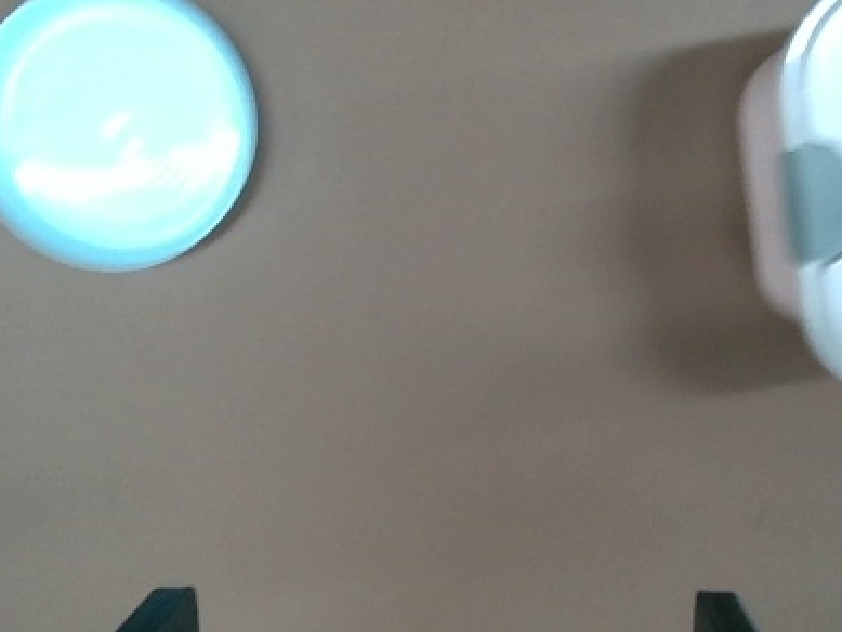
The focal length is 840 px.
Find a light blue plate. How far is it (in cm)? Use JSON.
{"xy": [109, 107], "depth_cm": 56.4}
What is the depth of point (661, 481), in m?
0.65
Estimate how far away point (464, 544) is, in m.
0.64
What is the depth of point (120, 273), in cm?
58.9
